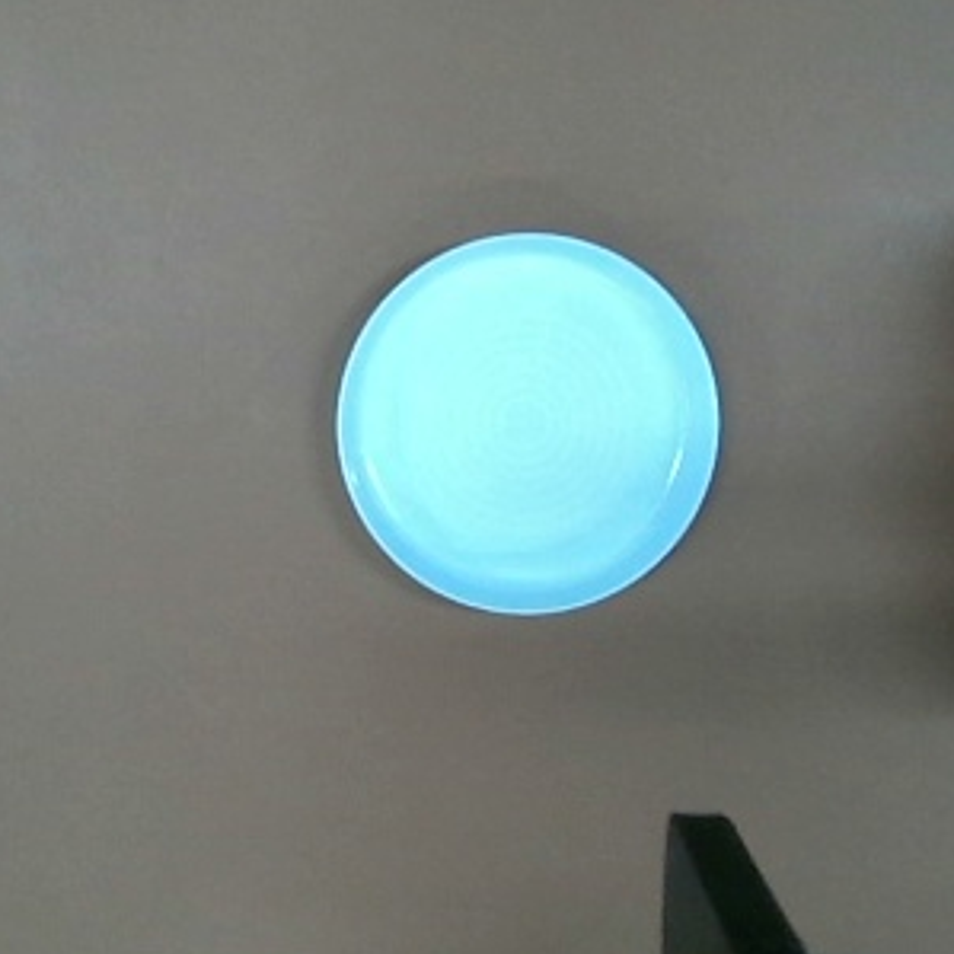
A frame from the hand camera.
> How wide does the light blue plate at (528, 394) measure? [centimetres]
about 18.6 centimetres
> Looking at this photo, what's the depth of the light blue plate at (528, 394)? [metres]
about 0.615 metres
